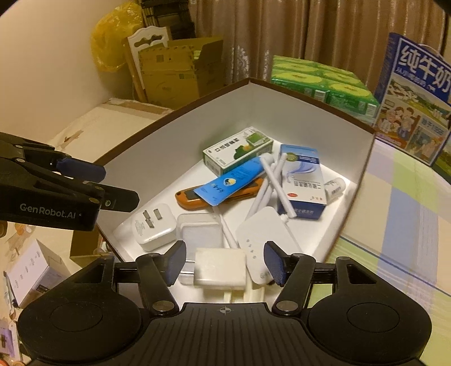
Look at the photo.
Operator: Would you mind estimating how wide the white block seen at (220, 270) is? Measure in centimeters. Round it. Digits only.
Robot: 5
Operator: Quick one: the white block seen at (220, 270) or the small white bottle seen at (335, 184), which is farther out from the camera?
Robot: small white bottle
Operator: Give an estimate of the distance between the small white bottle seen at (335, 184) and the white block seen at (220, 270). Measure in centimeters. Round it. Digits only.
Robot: 22
